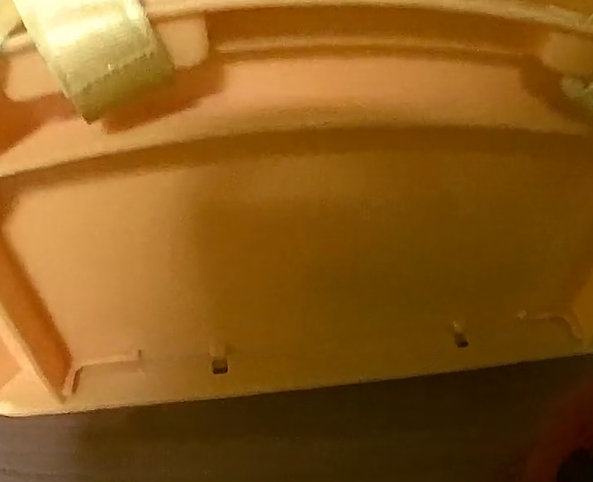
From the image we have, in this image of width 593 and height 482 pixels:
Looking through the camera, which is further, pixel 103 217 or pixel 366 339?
pixel 366 339

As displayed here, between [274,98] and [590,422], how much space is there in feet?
0.462

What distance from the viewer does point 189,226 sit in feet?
0.452

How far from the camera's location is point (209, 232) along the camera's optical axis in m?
0.141

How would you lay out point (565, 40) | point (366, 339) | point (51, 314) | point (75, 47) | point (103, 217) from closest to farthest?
point (75, 47) → point (565, 40) → point (103, 217) → point (51, 314) → point (366, 339)

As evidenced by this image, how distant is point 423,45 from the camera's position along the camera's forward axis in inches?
4.12

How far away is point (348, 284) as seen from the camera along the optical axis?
16.7 cm

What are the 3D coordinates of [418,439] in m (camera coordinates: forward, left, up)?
(0.174, -0.047, -0.070)

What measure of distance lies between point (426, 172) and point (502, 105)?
0.030 metres

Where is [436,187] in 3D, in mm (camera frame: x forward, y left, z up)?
(141, -40, 16)

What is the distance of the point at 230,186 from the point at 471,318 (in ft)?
0.372

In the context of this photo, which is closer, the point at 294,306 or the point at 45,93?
the point at 45,93

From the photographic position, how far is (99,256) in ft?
0.457

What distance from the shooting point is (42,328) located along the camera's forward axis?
15.1cm

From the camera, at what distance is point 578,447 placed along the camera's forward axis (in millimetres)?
141

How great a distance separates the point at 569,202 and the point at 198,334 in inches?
5.36

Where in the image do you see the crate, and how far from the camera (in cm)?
(283, 201), 13.7 cm

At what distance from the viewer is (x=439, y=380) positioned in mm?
193
